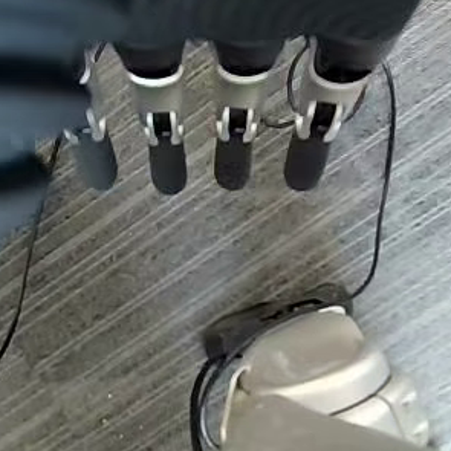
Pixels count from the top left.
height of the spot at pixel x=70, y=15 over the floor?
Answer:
Roughly 19.2 inches
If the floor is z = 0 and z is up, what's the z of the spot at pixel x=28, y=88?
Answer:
Roughly 19.2 inches
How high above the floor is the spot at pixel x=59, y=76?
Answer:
Roughly 19.0 inches
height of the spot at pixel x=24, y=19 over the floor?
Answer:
Roughly 19.3 inches
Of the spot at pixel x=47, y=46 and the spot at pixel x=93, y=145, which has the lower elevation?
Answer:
The spot at pixel x=93, y=145
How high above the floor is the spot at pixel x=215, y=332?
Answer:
Roughly 0.0 inches
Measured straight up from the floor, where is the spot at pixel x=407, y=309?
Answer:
Roughly 0.0 inches
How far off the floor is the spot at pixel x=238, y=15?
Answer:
Roughly 18.4 inches
